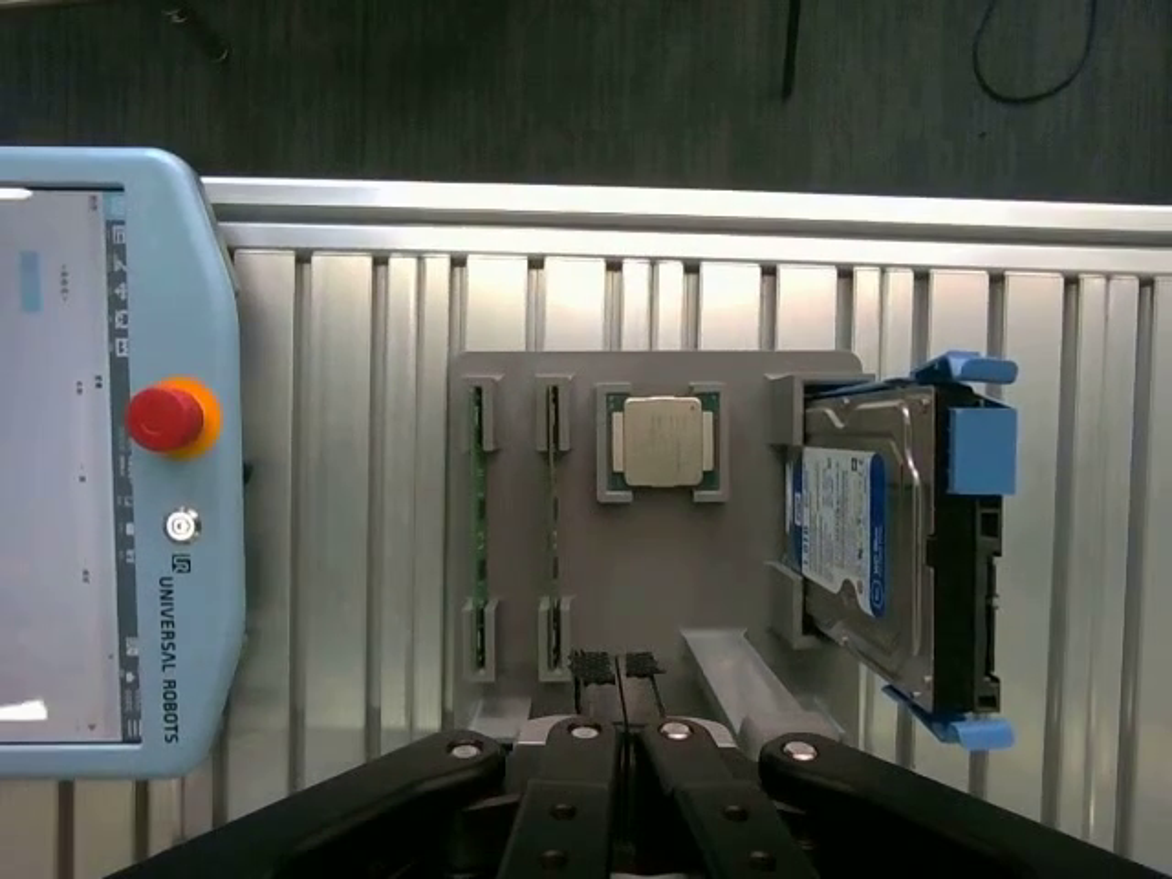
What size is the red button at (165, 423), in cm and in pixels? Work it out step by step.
Actual size: about 2.8 cm
Edge pixels: (165, 387), (165, 451)
Size in pixels = 451 - 387 = 64 px
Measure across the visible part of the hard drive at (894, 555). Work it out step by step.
Actual size: about 10.2 cm
Edge pixels: (888, 681), (904, 381)
Size in pixels = sqrt((904 - 888)^2 + (681 - 381)^2) = 300 px
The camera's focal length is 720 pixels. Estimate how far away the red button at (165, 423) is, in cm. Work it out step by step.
Depth = focal length * actual size / size in pixels = 720 * 2.8 / 64 = 31.5 cm
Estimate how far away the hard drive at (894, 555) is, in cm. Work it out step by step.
Depth = focal length * actual size / size in pixels = 720 * 10.2 / 300 = 24.5 cm
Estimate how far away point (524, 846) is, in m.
0.075
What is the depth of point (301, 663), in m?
0.373
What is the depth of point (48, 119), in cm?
118.8
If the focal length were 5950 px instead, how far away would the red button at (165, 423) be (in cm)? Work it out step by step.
Depth = focal length * actual size / size in pixels = 5950 * 2.8 / 64 = 260.3 cm
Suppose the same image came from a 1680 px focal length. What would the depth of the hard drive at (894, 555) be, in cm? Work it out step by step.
Depth = focal length * actual size / size in pixels = 1680 * 10.2 / 300 = 57.1 cm
